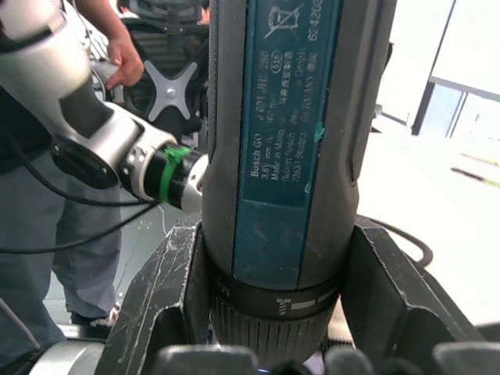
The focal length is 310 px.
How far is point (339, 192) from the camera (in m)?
0.06
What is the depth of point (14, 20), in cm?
20.1
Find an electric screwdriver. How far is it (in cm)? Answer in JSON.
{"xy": [298, 64], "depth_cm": 5.6}
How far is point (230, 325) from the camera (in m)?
0.08
